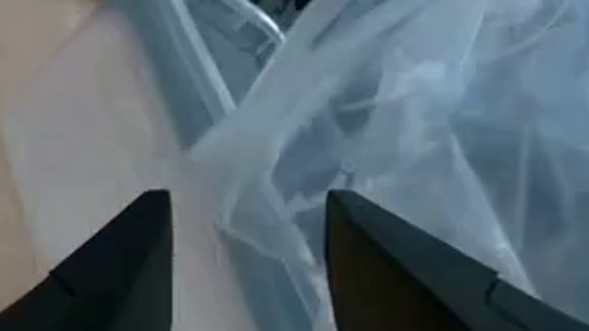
farther of the spot at pixel x=113, y=325 and the spot at pixel x=516, y=270 = spot at pixel x=516, y=270
less depth (the spot at pixel x=440, y=52 vs the spot at pixel x=134, y=87) = spot at pixel x=440, y=52
the spot at pixel x=212, y=315 z distance from camera (cm) = 48.8
